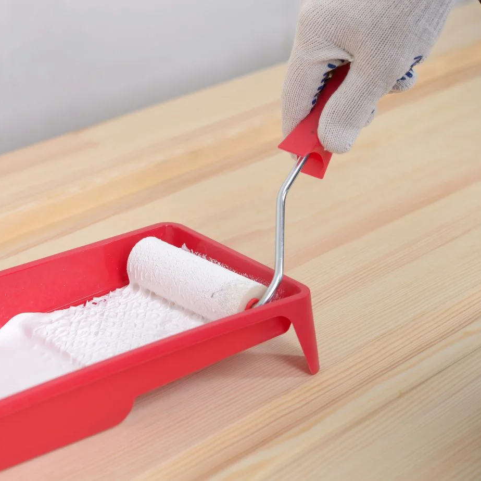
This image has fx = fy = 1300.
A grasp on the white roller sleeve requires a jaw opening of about 38 millimeters.
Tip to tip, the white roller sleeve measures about 102 millimeters.
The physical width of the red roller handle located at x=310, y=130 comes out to 34 millimeters.
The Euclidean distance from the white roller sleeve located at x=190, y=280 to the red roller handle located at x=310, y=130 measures 147 millimeters.
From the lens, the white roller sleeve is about 972 millimeters away.
